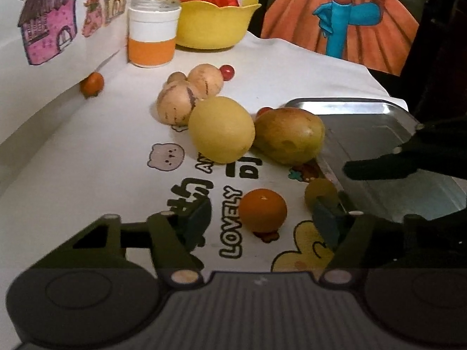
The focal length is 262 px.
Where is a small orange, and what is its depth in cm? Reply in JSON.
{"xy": [263, 210], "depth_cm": 16.7}
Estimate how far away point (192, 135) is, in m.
0.207
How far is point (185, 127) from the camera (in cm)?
26.3
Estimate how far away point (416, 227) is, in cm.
8.6
